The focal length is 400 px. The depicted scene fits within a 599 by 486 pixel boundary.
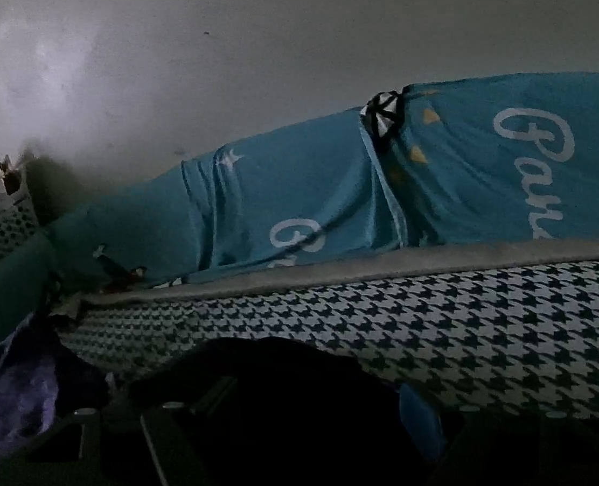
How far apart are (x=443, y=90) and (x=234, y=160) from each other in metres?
0.27

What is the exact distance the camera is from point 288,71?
514mm

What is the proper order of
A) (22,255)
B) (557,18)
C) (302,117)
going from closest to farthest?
(557,18), (302,117), (22,255)

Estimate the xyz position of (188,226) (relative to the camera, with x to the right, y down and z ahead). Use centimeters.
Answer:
(-15.9, -2.6, 56.8)

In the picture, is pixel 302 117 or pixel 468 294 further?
pixel 302 117

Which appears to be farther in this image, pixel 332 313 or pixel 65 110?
pixel 65 110

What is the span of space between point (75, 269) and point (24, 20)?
1.897 feet

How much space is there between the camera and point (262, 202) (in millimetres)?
505

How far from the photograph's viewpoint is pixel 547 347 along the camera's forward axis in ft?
0.83

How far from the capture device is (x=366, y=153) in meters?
0.43

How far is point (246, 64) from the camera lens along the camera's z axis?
530 mm

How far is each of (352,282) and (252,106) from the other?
0.30 metres

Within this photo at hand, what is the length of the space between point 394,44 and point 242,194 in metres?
0.27

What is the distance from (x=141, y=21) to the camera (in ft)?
1.81

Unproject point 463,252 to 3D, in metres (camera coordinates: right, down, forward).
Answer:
(0.167, 0.007, 0.390)

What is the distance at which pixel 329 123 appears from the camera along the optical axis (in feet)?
1.48

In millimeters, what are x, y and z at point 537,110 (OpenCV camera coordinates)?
(232, -140, 337)

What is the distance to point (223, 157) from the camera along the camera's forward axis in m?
0.52

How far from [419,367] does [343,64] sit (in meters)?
0.38

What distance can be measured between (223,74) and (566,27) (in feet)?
1.52

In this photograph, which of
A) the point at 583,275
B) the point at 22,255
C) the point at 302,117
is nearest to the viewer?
the point at 583,275

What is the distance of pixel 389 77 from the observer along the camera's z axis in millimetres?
468

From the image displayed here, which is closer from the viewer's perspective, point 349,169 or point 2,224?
point 349,169
